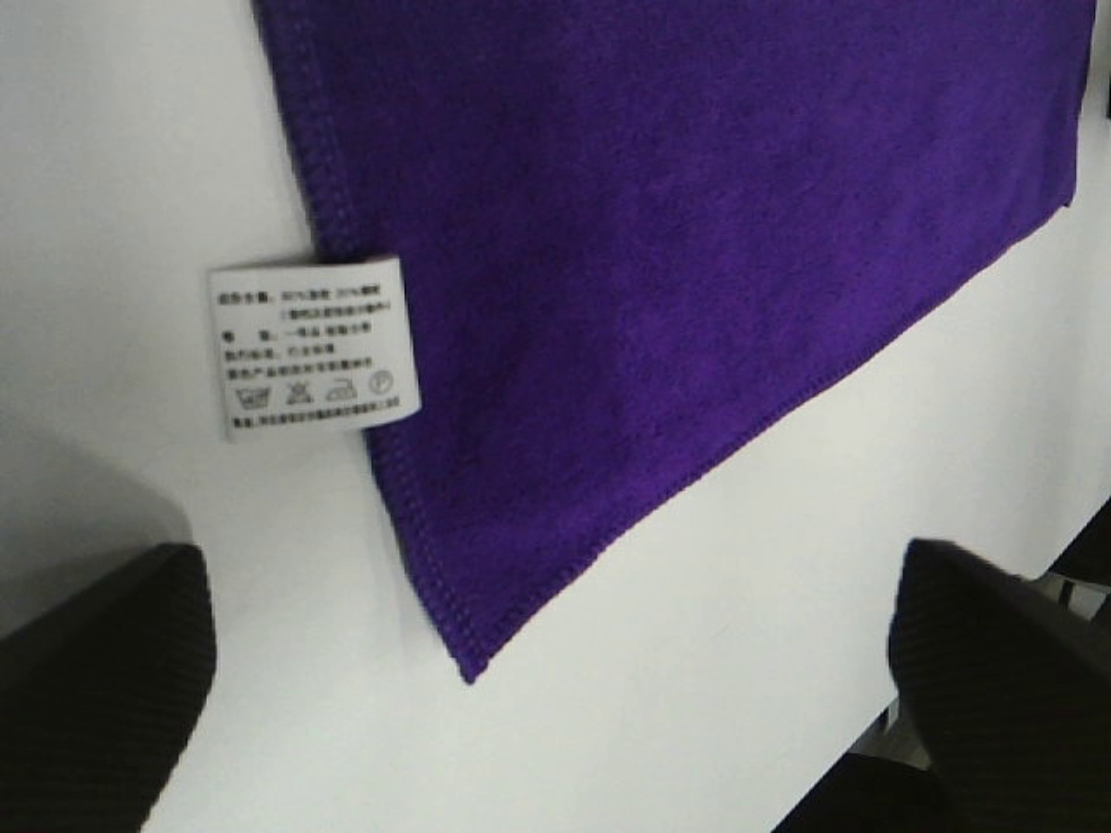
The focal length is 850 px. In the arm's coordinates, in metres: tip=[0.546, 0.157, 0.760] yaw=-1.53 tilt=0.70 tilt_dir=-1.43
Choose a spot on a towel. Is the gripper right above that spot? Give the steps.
Towel: at (662, 216)
Where the gripper would land: (418, 516)
Error right in the picture: about 0.062 m
Error up in the picture: about 0.047 m
Picture right, in the arm's axes = (cos(yaw), sin(yaw)) = (cos(-1.53), sin(-1.53)) = (0.041, -0.999)
Picture up, in the arm's axes = (-sin(yaw), cos(yaw)) = (0.999, 0.041)
Move = error right * picture right + error up * picture up = 0.062 * (0.041, -0.999) + 0.047 * (0.999, 0.041) = (0.049, -0.060) m
New position = tip + move = (0.546, 0.157) + (0.049, -0.060) = (0.595, 0.097) m
Length of the move = sqrt(0.049^2 + (-0.060)^2) = 0.077 m
Lined up (within 0.02 m)? 0.077 >= 0.02, so no
